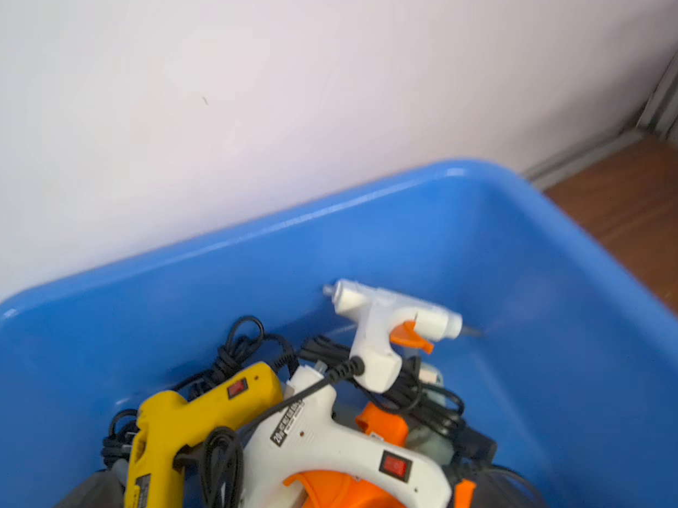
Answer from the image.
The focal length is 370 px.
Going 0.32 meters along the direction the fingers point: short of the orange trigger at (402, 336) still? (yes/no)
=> No
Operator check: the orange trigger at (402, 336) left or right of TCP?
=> My answer: right.
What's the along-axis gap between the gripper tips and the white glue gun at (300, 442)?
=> 7.8 centimeters from the fingertips.
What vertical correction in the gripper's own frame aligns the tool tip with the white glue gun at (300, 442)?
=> Go 8.2 centimeters down.
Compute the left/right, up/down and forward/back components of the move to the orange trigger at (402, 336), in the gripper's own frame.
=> Move the gripper 7.2 centimeters right, 5.3 centimeters down and 12.7 centimeters forward.
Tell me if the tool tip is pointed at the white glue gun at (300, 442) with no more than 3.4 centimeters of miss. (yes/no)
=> No
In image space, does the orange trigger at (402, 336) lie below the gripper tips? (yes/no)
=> No.
